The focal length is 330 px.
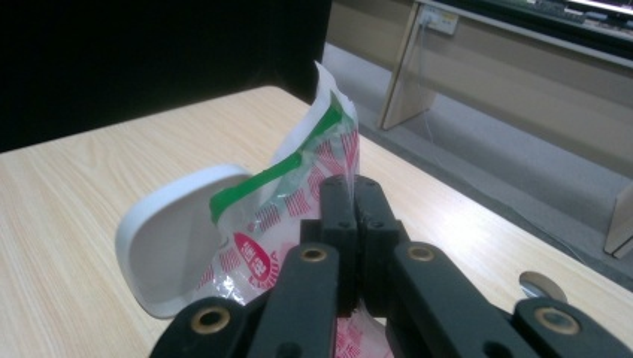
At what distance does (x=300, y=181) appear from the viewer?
0.126 m

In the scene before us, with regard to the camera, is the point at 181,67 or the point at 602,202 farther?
the point at 602,202

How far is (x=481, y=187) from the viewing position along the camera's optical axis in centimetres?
168.3

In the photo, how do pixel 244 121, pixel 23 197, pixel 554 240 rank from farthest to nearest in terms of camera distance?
pixel 554 240, pixel 244 121, pixel 23 197

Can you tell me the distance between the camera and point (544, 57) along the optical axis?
1.287 meters

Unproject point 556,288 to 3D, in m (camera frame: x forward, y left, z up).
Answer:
(0.359, -0.268, -0.122)

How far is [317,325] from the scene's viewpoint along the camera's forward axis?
0.051 meters

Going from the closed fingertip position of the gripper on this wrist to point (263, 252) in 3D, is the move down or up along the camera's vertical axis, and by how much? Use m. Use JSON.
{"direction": "down", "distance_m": 0.022}

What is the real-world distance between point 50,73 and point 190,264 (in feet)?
2.702

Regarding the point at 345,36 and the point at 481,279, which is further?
the point at 345,36

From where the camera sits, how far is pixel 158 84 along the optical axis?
956 millimetres

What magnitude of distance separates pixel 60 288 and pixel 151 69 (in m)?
0.795

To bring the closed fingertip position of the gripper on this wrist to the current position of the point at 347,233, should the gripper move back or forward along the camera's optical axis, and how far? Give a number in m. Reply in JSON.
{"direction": "back", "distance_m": 0.034}

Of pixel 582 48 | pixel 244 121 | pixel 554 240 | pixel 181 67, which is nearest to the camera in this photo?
pixel 244 121

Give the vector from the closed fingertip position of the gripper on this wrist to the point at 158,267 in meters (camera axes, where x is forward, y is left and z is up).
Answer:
(0.040, 0.083, -0.035)

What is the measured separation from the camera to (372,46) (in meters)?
1.752

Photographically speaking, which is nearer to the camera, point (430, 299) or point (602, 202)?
point (430, 299)

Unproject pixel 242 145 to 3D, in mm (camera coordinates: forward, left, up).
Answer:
(477, 107, 49)

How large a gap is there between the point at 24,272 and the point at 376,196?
1.116ft

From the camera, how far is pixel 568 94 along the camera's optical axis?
1.300 metres

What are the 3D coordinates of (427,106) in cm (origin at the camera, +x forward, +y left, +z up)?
(221.3, -76.4, 49.5)

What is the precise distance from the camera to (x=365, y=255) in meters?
0.079

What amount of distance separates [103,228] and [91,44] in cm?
65.7

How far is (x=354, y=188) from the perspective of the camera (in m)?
0.108

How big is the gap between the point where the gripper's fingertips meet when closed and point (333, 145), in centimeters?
2.5

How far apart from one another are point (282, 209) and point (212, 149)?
0.364 meters

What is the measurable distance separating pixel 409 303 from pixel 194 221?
0.121m
